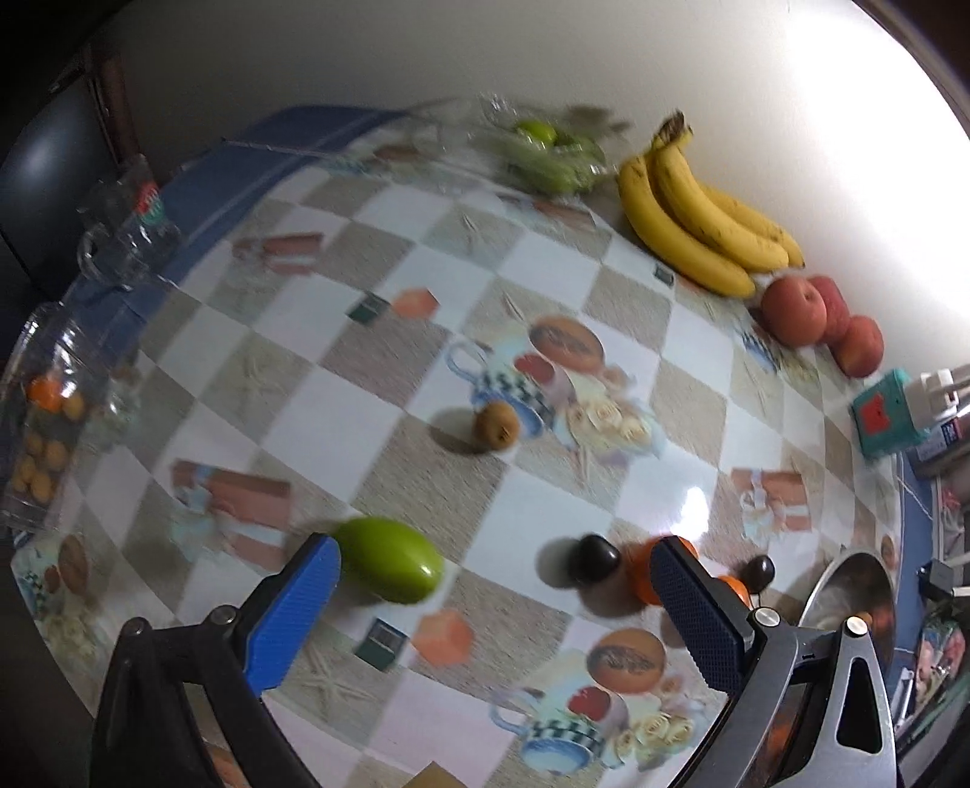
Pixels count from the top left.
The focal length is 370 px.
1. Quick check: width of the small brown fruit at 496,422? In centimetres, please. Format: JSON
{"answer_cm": 2.3}
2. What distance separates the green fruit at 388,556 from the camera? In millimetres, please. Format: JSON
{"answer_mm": 146}
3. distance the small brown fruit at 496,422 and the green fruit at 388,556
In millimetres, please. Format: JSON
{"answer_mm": 83}
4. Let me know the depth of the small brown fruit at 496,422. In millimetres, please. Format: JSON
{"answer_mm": 186}
